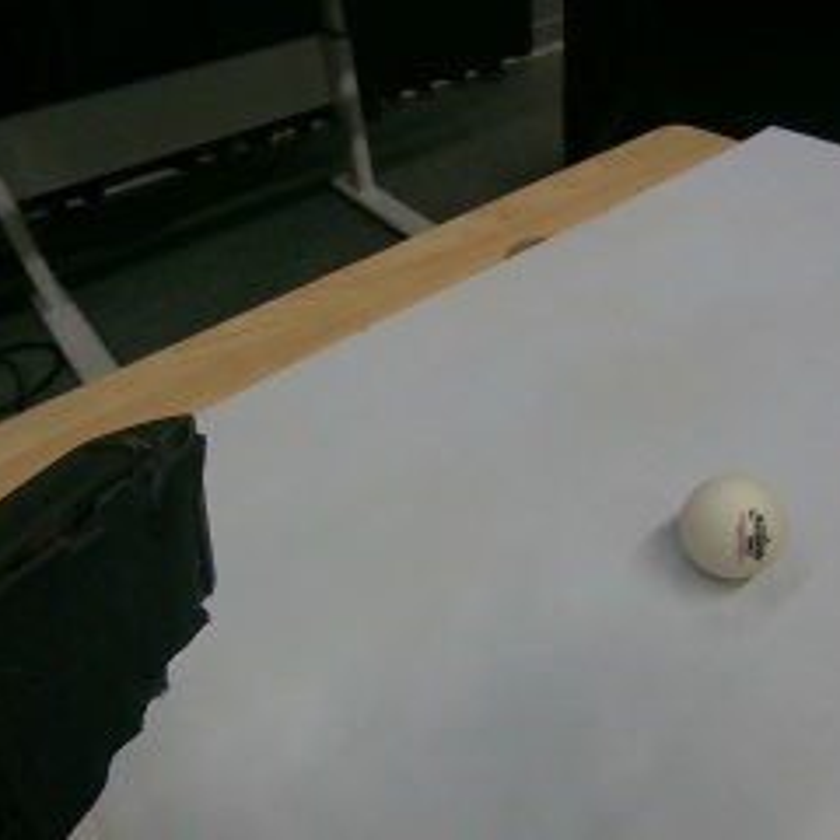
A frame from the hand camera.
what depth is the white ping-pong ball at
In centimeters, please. approximately 28 cm
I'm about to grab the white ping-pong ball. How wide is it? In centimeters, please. approximately 4 cm
